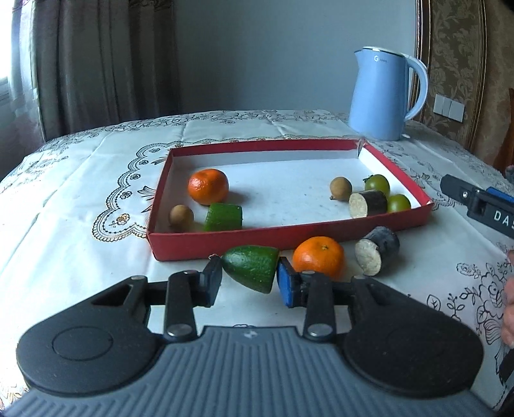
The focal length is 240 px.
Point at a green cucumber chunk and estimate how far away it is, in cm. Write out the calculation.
Position in the image: (224, 217)
Endpoints: (206, 217), (242, 217)
Size in the image = 242 − 206 = 36 px
True size ≈ 3.1 cm
Distance = focal length × true size / size in the image = 240 × 3.1 / 36 = 20.7 cm
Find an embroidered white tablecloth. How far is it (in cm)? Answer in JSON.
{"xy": [80, 199], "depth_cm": 27.7}
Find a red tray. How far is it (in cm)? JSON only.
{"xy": [225, 239], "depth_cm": 18.8}
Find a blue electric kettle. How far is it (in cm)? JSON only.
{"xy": [382, 93], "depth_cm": 45.4}
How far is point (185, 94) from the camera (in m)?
1.218
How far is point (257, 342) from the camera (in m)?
0.056
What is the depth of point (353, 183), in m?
0.313
